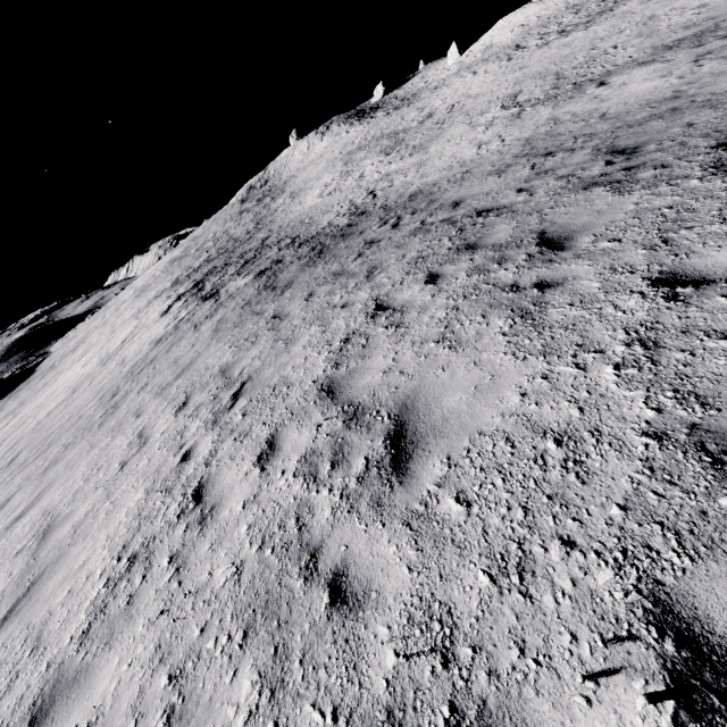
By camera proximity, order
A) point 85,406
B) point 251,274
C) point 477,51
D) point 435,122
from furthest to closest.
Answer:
1. point 477,51
2. point 435,122
3. point 251,274
4. point 85,406

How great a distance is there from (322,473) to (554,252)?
4425mm

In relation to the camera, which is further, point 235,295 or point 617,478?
point 235,295

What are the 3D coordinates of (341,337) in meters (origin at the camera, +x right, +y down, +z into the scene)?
(-0.39, -0.45, 6.40)

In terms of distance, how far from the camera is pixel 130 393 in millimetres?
11117

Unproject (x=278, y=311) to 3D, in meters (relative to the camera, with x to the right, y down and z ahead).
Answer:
(-2.30, -1.41, 9.89)

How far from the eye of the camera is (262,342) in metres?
8.41

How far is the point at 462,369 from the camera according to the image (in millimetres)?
4004

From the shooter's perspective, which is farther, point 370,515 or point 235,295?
point 235,295

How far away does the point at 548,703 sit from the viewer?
5.59 feet

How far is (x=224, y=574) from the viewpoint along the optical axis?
3.38 meters

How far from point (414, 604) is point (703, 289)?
3.65 metres

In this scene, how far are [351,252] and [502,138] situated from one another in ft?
35.0

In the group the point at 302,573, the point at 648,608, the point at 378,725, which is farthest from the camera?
the point at 302,573

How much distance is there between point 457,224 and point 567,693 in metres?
8.68

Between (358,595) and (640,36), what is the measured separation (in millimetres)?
26986

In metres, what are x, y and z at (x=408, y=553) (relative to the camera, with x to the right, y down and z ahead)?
(0.33, 1.39, 2.65)

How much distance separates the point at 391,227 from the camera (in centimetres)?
1202

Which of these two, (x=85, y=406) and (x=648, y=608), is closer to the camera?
(x=648, y=608)

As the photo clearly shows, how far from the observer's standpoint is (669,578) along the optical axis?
1832 millimetres

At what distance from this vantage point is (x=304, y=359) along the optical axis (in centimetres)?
641

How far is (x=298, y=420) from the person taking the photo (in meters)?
4.89

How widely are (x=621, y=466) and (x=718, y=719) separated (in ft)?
4.02
